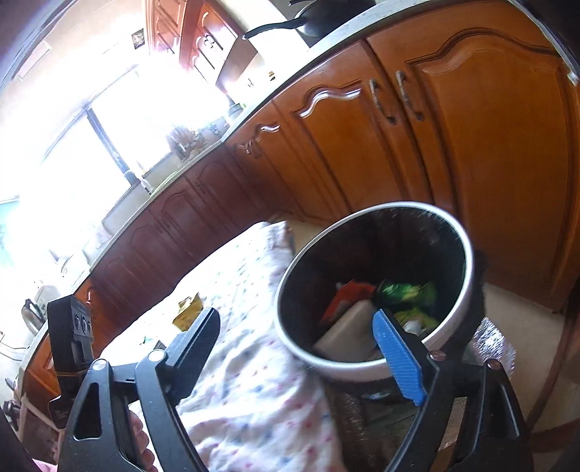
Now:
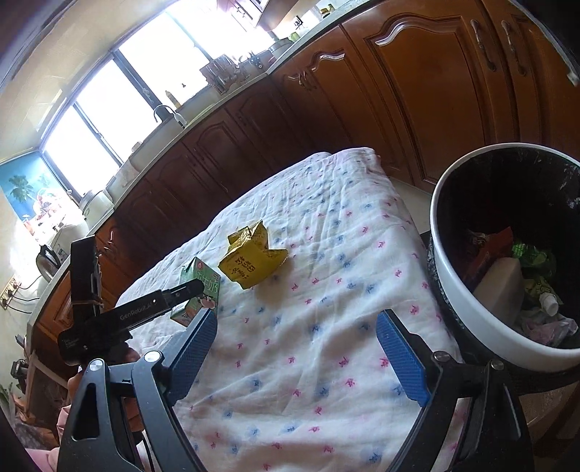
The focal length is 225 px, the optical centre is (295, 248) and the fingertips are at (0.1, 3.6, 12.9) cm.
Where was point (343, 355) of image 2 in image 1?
[236, 370]
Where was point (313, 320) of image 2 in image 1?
[223, 353]
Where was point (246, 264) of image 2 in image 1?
[188, 321]
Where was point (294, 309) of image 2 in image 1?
[215, 347]
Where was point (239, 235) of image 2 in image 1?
[184, 302]
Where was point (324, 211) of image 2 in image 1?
[240, 282]
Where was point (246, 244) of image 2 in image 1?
[188, 308]
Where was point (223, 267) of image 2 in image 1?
[176, 323]
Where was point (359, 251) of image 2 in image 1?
[251, 309]
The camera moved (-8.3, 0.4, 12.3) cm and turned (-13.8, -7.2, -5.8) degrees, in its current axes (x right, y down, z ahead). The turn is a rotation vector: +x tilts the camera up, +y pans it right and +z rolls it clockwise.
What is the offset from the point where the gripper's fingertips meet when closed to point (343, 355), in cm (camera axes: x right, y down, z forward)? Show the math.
Match in image 1: (236, 370)
Lens distortion: too large to triangulate
Depth by eye ≈ 14.3 cm
Right of the camera ≈ 3.4 cm
Down from the camera ≈ 7.5 cm
Offset = (right, down, depth) − fingertips = (3.4, 7.5, 14.3) − (0.1, 3.6, 12.9) = (3.3, 3.9, 1.4) cm
Between the fingers? no
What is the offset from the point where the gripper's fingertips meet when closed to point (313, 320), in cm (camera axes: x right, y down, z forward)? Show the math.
Match in image 1: (223, 353)
Lens distortion: too large to triangulate
Depth by eye ≈ 17.2 cm
Right of the camera ≈ 1.4 cm
Down from the camera ≈ 5.8 cm
Offset = (right, down, depth) − fingertips = (1.4, 5.8, 17.2) − (0.1, 3.6, 12.9) = (1.3, 2.2, 4.3) cm
Between the fingers? no
